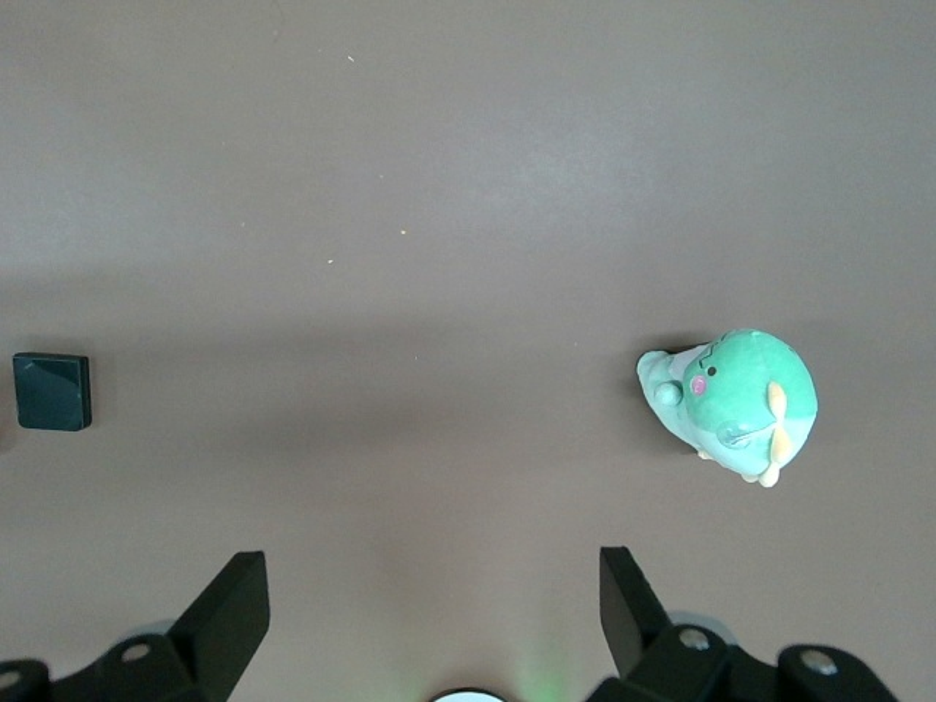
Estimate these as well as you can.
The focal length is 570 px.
Operator: In this picture, how far from the camera is the phone? A rough figure will do. Don't use digits.
Robot: Sixty-one centimetres
Operator: Judging by the image, how wide do you think the phone is? A rough figure will do. Don't use digits.
Robot: Eight centimetres
